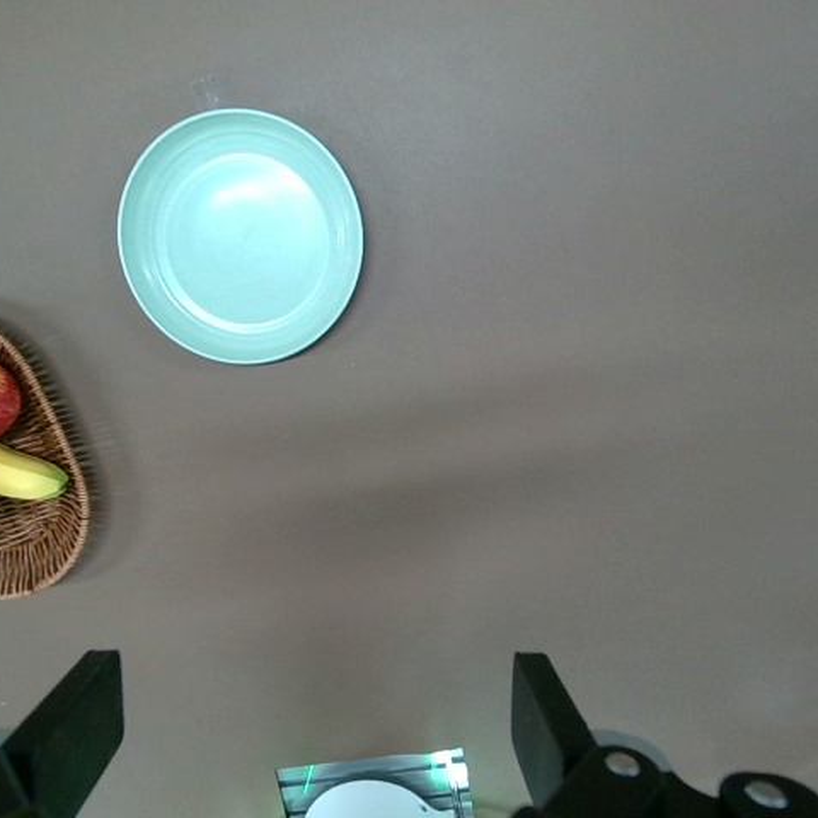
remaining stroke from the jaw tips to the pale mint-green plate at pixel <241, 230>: 0.394 meters
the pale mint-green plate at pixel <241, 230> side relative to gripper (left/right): left
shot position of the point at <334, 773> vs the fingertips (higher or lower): lower
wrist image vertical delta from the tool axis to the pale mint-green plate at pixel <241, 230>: up 0.180 meters
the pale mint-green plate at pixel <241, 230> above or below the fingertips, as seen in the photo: above
